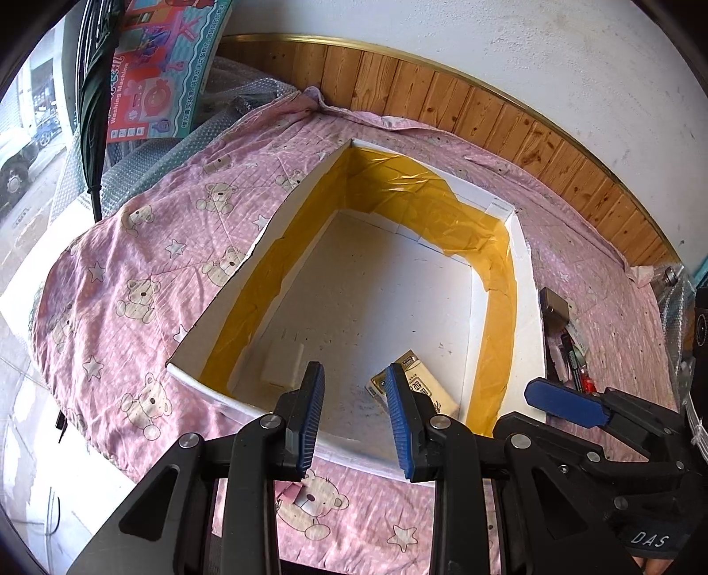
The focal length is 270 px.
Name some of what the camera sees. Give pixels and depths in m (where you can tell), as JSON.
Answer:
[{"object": "folded dark umbrella", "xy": [91, 111]}, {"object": "pink bear-print cloth", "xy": [133, 274], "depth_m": 0.255}, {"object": "white charger plug", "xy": [283, 365], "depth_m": 0.229}, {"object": "wood-panelled wall", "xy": [487, 111], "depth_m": 0.495}, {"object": "white cardboard box", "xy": [266, 248], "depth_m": 0.204}, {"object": "toy washing-machine box", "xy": [155, 75]}]

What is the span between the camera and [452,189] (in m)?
0.300

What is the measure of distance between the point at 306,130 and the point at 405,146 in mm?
224

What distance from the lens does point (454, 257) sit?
0.378 m

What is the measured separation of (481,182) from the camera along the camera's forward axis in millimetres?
553

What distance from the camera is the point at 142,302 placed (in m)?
0.245

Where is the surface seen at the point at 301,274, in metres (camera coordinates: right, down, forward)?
(-0.060, -0.029, 0.310)

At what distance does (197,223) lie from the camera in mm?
321

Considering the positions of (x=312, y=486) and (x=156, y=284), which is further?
(x=156, y=284)

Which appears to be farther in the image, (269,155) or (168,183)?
(269,155)

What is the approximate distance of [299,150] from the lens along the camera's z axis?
0.438 metres

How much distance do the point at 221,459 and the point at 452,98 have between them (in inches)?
29.68

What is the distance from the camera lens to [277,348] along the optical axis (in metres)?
0.237

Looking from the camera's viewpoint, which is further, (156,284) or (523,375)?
(156,284)

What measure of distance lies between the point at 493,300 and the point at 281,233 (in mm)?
234

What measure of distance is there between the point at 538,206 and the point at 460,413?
64.5cm

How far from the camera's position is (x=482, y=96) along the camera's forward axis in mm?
468

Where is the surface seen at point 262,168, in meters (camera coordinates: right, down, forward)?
(-0.148, -0.211, 0.384)
